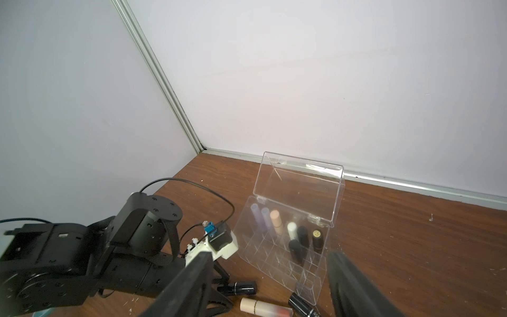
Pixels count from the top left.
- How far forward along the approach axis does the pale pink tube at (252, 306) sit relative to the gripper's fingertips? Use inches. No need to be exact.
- Measured along the approach axis, the fingertips are short of the pale pink tube at (252, 306) by 4 in.
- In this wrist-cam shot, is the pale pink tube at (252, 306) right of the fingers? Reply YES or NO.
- NO
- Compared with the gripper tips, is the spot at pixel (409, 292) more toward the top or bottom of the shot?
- The spot at pixel (409, 292) is nearer the bottom of the shot than the gripper tips.
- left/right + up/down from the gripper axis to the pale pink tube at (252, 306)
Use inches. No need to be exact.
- The sideways and vertical offset from the gripper's axis to the pale pink tube at (252, 306) is 1 in to the left and 11 in down.
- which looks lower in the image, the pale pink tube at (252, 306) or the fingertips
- The pale pink tube at (252, 306) is lower in the image.
